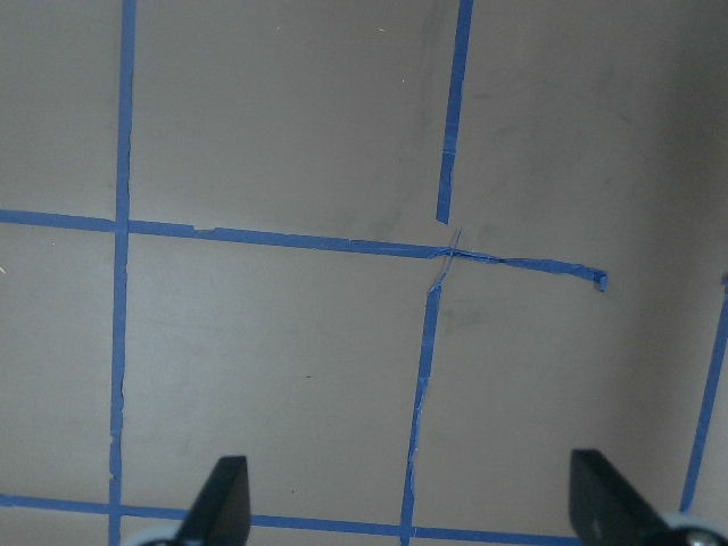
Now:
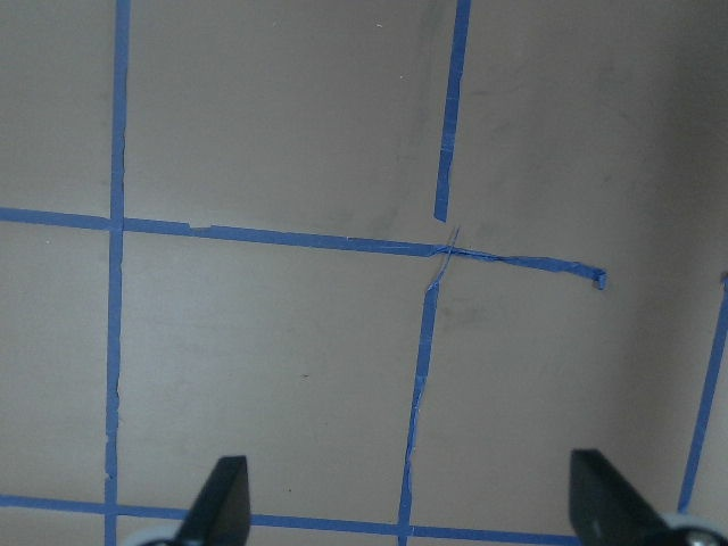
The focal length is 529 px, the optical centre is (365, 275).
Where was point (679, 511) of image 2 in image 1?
[681, 512]
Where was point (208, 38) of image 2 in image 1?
[213, 42]
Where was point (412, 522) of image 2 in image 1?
[414, 523]
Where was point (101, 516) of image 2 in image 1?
[105, 517]
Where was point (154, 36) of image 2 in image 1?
[159, 41]
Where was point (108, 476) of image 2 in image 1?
[112, 476]
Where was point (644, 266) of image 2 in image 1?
[645, 268]
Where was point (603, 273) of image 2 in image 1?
[604, 275]
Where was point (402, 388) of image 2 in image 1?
[404, 389]
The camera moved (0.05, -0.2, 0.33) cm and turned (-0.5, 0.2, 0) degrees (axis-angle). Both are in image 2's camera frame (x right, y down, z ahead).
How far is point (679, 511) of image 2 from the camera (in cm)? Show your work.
Match in image 1: (681, 512)
Lens distortion: small
Without the rotation = (681, 512) rotated by (0.5, -0.2, 0) degrees = (677, 506)
Parallax in y = 506 - 511 = -5 px, too small to triangulate
Depth by eye ≈ 45.0 cm
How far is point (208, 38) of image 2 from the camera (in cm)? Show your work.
Match in image 1: (213, 42)
Lens distortion: small
Without the rotation = (213, 42) rotated by (0.5, -0.2, 0) degrees = (210, 36)
Parallax in x = 210 - 208 = 2 px, too small to triangulate
Depth by eye ≈ 38.0 cm
